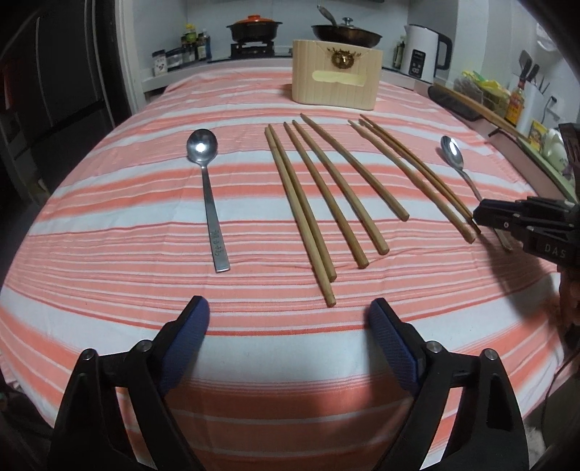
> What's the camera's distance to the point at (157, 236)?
147 millimeters from the camera.
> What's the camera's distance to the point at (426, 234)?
153 millimeters from the camera.
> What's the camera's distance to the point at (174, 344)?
72 millimeters from the camera.
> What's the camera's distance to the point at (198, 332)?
95 millimeters from the camera.
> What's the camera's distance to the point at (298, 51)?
278 millimeters from the camera.
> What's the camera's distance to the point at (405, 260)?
137 millimeters from the camera.
